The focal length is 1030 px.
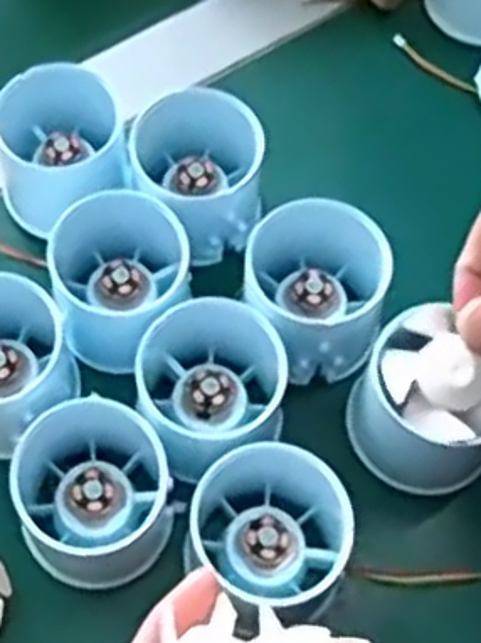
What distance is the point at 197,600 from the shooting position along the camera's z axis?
0.306m

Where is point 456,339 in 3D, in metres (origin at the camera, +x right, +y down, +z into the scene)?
(0.071, 0.006, 0.349)

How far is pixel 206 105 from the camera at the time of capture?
1.320 feet

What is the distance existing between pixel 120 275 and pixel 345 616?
0.480 feet

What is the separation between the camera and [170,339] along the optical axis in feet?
1.290

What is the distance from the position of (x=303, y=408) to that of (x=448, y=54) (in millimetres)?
198

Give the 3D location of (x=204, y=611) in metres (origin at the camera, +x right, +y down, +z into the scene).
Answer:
(-0.011, 0.085, 0.305)

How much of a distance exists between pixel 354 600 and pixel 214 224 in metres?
0.147

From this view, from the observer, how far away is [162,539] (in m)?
0.367

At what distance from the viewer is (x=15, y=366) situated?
0.373 metres

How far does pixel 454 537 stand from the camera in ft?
1.254

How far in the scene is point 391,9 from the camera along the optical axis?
488mm

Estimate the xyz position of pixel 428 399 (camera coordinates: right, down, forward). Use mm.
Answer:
(61, 26, 349)

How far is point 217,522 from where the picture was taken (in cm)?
38.3

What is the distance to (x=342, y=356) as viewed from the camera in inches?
15.24
